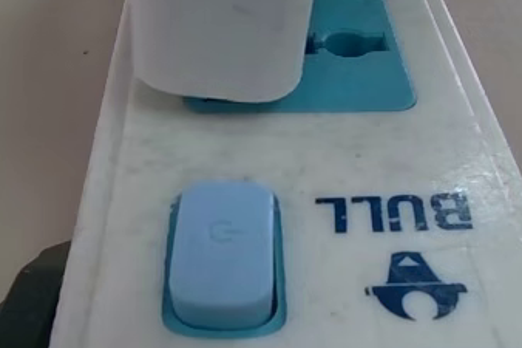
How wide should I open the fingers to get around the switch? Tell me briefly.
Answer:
Looks like 0.011 m.
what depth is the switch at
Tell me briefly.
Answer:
Around 0.067 m.
